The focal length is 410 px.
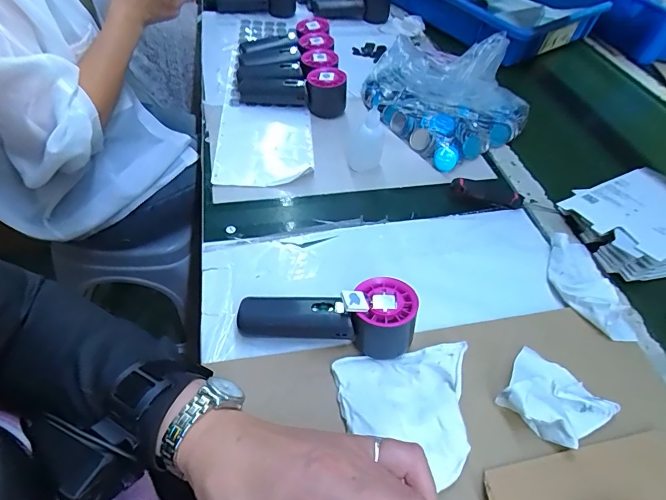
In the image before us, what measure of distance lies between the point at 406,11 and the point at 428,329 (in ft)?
2.63

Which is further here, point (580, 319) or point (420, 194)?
point (420, 194)

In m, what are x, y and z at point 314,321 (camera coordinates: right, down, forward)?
(-0.016, 0.062, 0.358)

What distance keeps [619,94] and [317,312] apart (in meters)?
0.82

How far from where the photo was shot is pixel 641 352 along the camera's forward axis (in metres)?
0.40

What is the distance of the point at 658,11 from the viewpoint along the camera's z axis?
872mm

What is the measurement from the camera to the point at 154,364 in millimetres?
284

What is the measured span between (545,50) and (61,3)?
870mm

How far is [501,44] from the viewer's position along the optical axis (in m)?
0.63

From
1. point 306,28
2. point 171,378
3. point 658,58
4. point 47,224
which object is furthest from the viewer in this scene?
point 658,58

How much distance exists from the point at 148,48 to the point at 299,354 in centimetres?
121.4

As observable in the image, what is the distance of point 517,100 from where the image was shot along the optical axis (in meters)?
0.63

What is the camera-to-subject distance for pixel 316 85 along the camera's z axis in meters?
0.59

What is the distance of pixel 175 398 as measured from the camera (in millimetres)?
262

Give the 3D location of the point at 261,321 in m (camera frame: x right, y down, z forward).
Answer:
(-0.063, 0.063, 0.364)

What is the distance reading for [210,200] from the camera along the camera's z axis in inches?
19.30

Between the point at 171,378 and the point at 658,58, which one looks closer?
the point at 171,378

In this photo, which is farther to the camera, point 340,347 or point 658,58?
point 658,58

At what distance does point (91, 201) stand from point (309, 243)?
0.39 metres

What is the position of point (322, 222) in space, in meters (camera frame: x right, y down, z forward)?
(-0.012, -0.032, 0.478)

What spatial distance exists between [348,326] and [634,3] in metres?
1.03

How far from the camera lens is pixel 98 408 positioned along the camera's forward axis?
0.895 feet

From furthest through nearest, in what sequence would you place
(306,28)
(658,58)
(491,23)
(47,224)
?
(658,58), (491,23), (306,28), (47,224)
